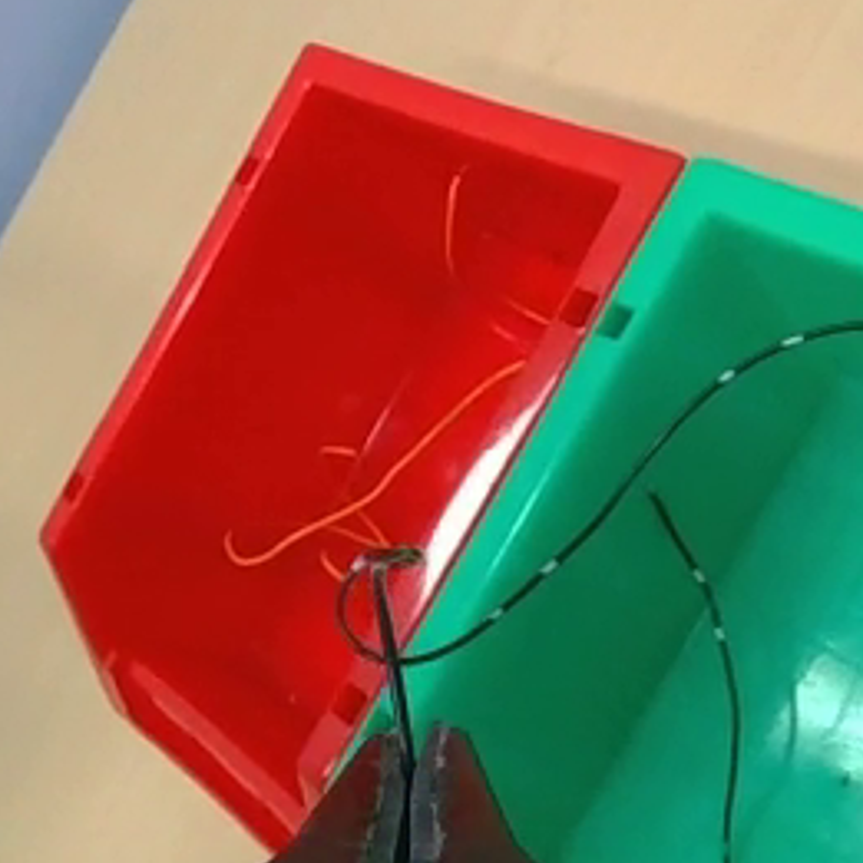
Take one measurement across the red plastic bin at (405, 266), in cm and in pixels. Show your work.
Real size ≈ 17.6 cm
Edge pixels: (136, 723), (496, 103)
Size in the image = √((496 - 136)² + (723 - 103)²) = 717 px
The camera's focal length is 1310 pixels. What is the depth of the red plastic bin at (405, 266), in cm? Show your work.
Distance = focal length · real size / size in the image = 1310 · 17.6 / 717 = 32.2 cm
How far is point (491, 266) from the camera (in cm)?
32.8
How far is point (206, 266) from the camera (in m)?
0.315
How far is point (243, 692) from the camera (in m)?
0.351
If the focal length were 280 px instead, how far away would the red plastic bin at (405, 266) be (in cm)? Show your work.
Distance = focal length · real size / size in the image = 280 · 17.6 / 717 = 6.9 cm
